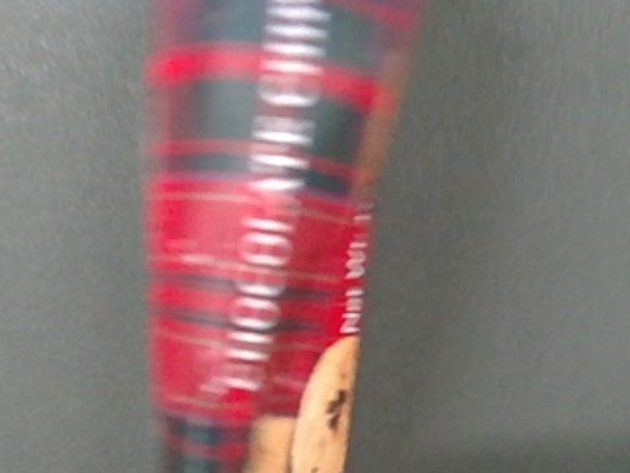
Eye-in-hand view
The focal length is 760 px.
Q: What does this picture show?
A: A blurry view of a red and dark tartan-patterned package with white lettering and a picture of a cookie, against a plain grey background.
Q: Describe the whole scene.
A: A red and dark plaid package stands out against a plain grey surface, tilted slightly in the view. It has white lettering along its length and a picture of a chocolate chip cookie near the bottom of the view. The image is blurred, and no other objects are clearly visible.
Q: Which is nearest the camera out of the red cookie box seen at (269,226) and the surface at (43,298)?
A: the red cookie box seen at (269,226)
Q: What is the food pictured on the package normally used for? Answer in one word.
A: Eating
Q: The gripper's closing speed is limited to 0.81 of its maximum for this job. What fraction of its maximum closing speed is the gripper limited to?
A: The gripper is limited to 0.81 of its maximum closing speed.
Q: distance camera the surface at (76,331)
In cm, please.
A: 19.5 cm
